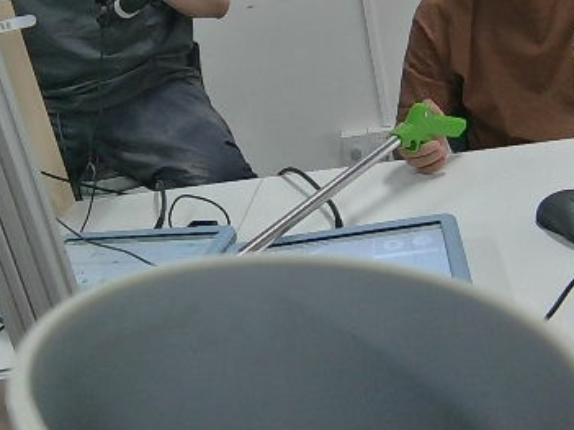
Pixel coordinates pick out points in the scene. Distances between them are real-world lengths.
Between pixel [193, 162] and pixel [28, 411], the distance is 1.325 m.
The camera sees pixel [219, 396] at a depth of 0.151 m.
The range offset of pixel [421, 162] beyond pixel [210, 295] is 1.014 m.
